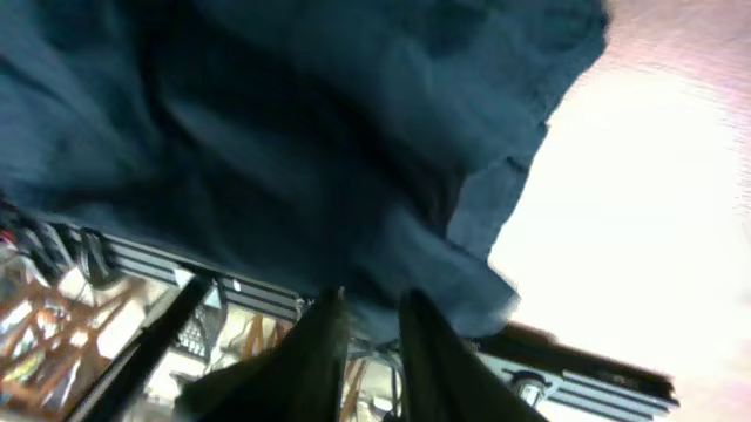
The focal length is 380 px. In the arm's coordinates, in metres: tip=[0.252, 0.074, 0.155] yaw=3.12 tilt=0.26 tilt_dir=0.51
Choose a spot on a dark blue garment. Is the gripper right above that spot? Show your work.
Dark blue garment: at (290, 138)
Going straight down, the gripper lands at: (428, 150)
Error right in the image ≈ -0.073 m
Error up in the image ≈ 0.003 m
Image right, in the arm's axes = (cos(yaw), sin(yaw)) = (cos(3.12), sin(3.12)) = (-1.000, 0.022)
Image up, in the arm's axes = (-sin(yaw), cos(yaw)) = (-0.022, -1.000)
Move = error right * image right + error up * image up = -0.073 * (-1.000, 0.022) + 0.003 * (-0.022, -1.000) = (0.073, -0.005) m
Goal = tip + move = (0.252, 0.074) + (0.073, -0.005) = (0.325, 0.069) m
Distance to move = sqrt(0.073^2 + (-0.005)^2) = 0.073 m
Lined up (within 0.02 m)? 0.073 >= 0.02, so no
